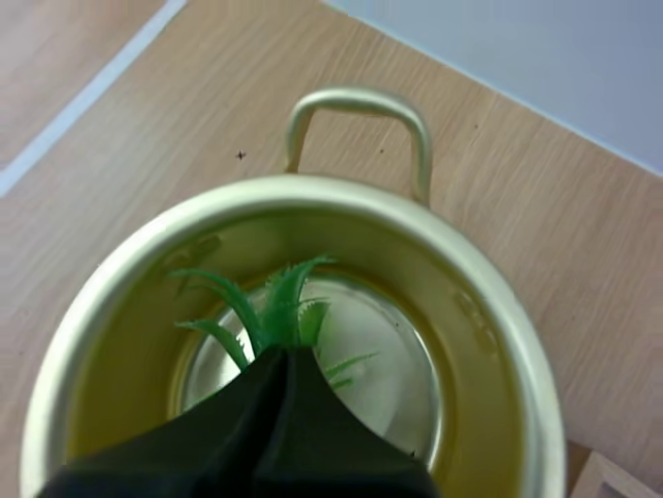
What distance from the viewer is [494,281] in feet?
0.413

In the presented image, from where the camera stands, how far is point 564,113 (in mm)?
225

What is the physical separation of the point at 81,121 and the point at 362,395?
0.229 metres

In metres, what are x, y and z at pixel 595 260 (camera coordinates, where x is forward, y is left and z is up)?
(0.203, -0.132, -0.004)

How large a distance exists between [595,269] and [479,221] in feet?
0.203

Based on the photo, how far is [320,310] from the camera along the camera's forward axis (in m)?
0.193

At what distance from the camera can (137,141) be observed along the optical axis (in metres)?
0.236

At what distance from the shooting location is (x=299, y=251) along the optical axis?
174mm

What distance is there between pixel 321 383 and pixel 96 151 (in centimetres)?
21.9

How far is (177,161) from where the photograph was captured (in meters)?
0.231

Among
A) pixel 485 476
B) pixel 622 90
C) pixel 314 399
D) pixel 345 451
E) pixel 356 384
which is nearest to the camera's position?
pixel 345 451

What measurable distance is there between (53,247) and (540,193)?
26.8 cm

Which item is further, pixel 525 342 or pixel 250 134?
pixel 250 134

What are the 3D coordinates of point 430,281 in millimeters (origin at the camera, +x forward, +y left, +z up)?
(153, -36, -11)

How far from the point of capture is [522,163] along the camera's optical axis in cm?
22.0

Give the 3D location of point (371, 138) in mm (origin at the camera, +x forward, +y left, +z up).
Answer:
(229, -20, 65)

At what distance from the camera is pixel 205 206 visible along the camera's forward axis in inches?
5.62

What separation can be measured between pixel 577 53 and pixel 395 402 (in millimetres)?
228

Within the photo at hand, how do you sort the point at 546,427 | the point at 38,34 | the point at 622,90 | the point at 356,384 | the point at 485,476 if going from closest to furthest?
the point at 546,427, the point at 485,476, the point at 356,384, the point at 622,90, the point at 38,34

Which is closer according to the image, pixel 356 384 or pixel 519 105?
pixel 356 384

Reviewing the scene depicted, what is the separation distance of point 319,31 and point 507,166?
0.143 meters

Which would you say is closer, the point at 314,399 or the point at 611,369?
the point at 314,399

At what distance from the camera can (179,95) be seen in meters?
0.244
